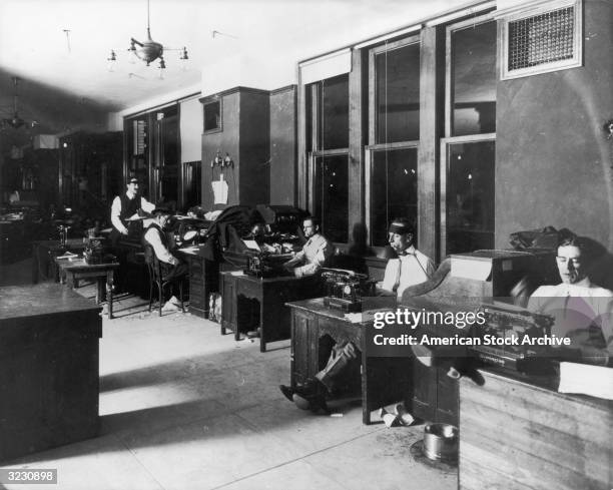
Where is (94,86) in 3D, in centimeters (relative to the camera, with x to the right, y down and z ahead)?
(-393, -294, 958)

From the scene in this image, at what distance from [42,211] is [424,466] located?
14.1 meters

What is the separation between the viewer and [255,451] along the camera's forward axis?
124 inches

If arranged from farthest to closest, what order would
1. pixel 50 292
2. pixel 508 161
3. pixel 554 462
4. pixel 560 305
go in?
pixel 508 161 → pixel 50 292 → pixel 560 305 → pixel 554 462

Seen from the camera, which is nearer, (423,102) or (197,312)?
(423,102)

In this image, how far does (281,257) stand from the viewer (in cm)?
600

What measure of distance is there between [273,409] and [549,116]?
313cm

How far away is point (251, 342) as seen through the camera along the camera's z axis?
560 cm

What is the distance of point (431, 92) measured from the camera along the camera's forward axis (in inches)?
209

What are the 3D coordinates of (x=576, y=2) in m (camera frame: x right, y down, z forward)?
(2.01, -1.80, 3.84)

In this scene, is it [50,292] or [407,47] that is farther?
[407,47]

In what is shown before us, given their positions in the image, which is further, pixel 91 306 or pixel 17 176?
pixel 17 176

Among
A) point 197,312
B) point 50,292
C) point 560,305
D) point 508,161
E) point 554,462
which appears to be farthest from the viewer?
point 197,312

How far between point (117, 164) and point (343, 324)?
10.3 meters

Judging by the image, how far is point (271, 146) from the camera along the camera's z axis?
7621mm

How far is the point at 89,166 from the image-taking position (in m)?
13.3

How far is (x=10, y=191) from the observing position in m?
14.7

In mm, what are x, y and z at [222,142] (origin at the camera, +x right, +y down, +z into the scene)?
(-1278, -1561, 7879)

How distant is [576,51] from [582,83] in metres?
0.24

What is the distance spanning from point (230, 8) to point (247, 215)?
2.40 meters

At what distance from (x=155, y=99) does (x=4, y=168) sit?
6.88 metres

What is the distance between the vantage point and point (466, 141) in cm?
512

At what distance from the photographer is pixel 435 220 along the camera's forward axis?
5.36 meters
